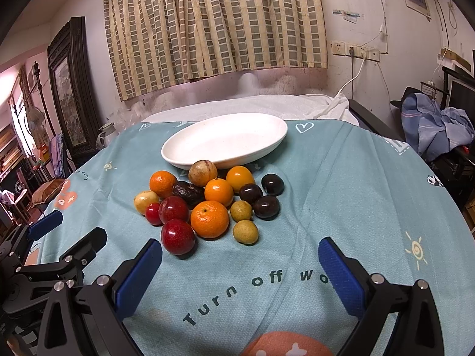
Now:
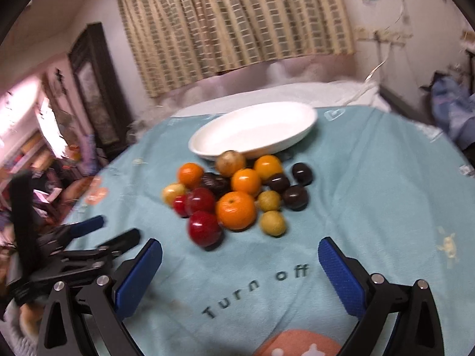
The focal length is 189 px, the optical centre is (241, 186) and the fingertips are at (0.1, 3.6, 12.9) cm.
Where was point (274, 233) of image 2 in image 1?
[247, 242]
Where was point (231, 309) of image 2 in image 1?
[211, 314]
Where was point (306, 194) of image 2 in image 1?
[277, 203]
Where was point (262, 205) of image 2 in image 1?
[234, 214]
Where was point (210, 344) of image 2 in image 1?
[194, 350]
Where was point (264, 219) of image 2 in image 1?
[237, 227]
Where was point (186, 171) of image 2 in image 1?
[159, 179]
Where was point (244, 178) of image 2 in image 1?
[217, 188]
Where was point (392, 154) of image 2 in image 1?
[360, 166]
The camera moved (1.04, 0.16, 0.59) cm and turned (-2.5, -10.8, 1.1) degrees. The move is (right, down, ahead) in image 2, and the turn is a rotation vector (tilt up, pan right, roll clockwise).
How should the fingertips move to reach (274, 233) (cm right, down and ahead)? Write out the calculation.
In image 1: (247, 242)
Lens distortion: small
With the camera's turn undone = (247, 242) rotated by (2.5, 10.8, -1.1) degrees = (284, 234)
Shift in x = 284 - 274 = 10 px
Pixels from centre = 284 - 241 = 43 px
Depth = (focal length * move right - pixels from centre * move ahead) / shift = (189 * 1.04 - 43 * 0.59) / 10 = (196.56 - 25.37) / 10 = 171.19 / 10 = 17.1 cm
Right of the camera ~ 3.1 cm
Down from the camera ~ 4.5 cm
Offset = (right, down, depth) - fingertips = (3.1, 4.5, 17.1) - (0.1, 3.6, 12.9) = (3.0, 0.9, 4.2) cm
Would the fingertips close on that exact spot? no
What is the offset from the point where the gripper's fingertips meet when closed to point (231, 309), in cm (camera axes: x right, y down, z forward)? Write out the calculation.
In image 1: (211, 314)
Lens distortion: too large to triangulate
Depth by eye ~ 13.2 cm
Right of the camera ~ -0.8 cm
Down from the camera ~ 10.2 cm
Offset = (right, down, depth) - fingertips = (-0.8, 10.2, 13.2) - (0.1, 3.6, 12.9) = (-0.9, 6.6, 0.3) cm
Would the fingertips close on that exact spot? no
